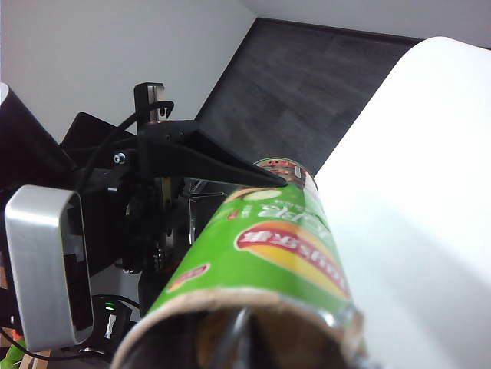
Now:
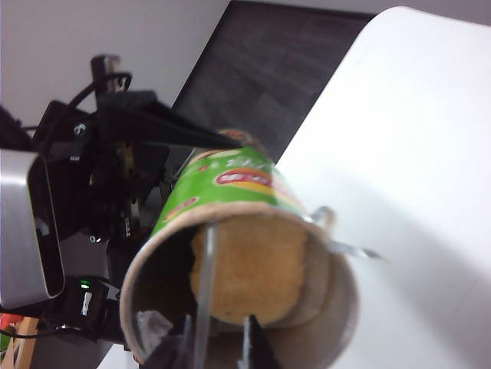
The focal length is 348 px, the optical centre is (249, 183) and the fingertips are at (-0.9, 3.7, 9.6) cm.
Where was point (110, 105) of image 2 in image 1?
[151, 138]
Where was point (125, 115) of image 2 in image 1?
[166, 150]
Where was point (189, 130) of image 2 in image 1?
[232, 166]
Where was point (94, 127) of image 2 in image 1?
[134, 157]
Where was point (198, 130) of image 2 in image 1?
[241, 166]
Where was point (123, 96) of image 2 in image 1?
[165, 127]
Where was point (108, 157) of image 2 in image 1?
[145, 187]
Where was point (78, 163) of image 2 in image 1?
[115, 194]
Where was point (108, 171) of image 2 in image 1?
[145, 201]
